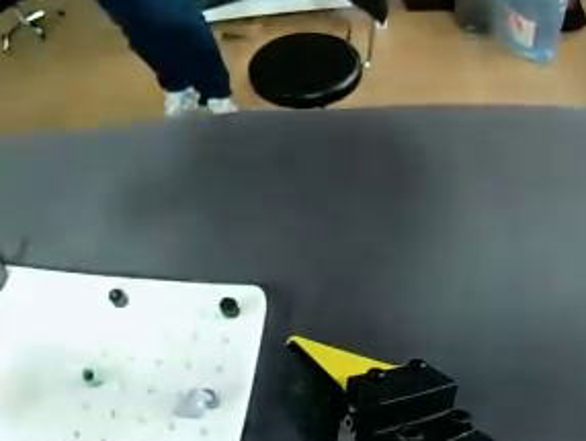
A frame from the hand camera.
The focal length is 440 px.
**Are the camera and the white board seen at (126,407) separated by more than 10 centimeters? Write 1 for yes and 0 for no.**
1

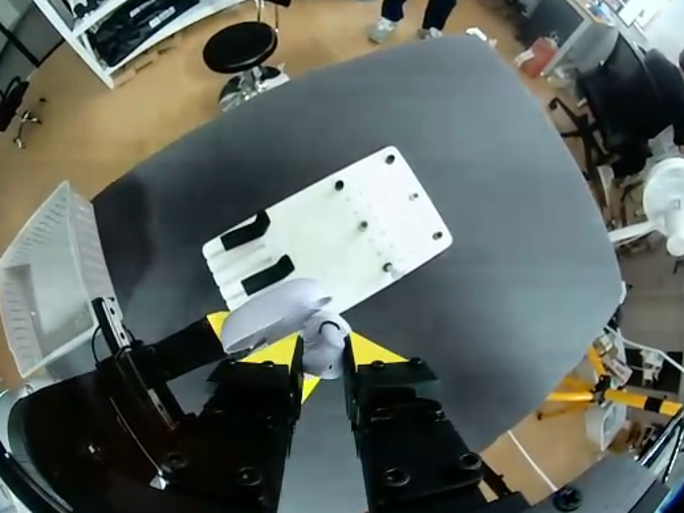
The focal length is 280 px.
**Are the camera and the spot at (108,131) separated by more than 200 centimeters? Write 1 for yes and 0 for no.**
0

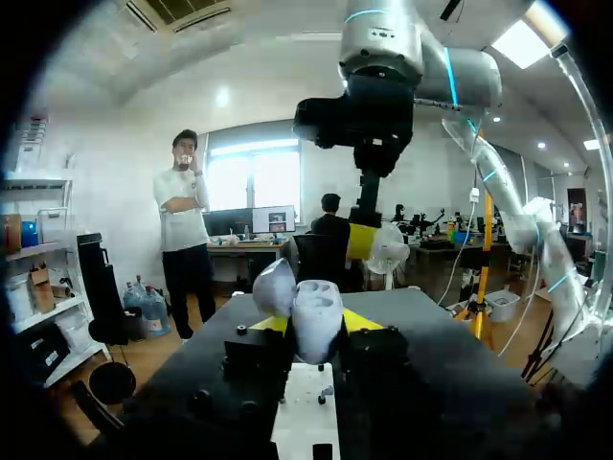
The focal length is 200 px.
**Are the camera and the spot at (282,201) separated by more than 230 centimeters? Write 1 for yes and 0 for no.**
1

